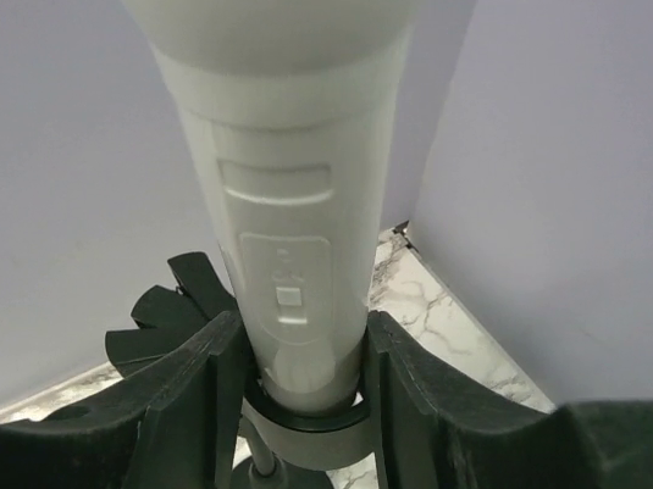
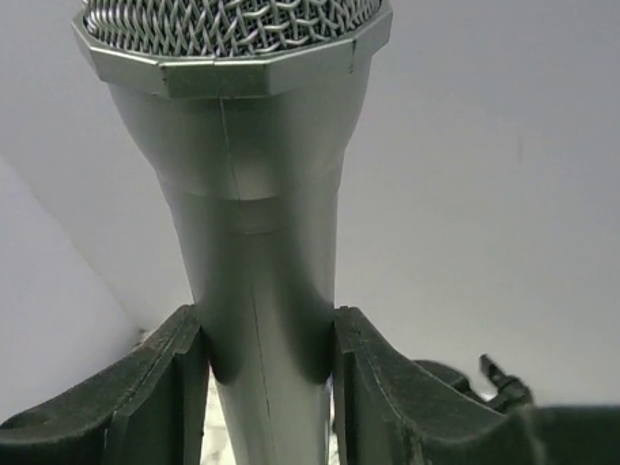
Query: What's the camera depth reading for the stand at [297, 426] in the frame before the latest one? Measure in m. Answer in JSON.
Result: {"estimate_m": 0.134}
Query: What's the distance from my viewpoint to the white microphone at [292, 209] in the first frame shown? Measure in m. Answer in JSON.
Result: {"estimate_m": 0.079}
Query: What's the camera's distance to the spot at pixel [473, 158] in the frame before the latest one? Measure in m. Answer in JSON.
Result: {"estimate_m": 0.517}
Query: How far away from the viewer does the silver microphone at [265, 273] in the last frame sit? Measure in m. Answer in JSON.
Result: {"estimate_m": 0.104}
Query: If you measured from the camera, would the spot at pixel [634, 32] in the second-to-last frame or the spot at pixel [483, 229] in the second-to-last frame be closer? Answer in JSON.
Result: {"estimate": "spot at pixel [634, 32] in the second-to-last frame"}
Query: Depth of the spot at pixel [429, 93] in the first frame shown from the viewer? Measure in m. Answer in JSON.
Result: {"estimate_m": 0.497}
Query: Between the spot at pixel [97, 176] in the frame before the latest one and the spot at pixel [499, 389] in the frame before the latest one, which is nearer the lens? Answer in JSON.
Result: {"estimate": "spot at pixel [97, 176] in the frame before the latest one"}
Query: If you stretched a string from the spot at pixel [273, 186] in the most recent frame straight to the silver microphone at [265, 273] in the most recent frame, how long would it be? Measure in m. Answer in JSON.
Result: {"estimate_m": 0.022}
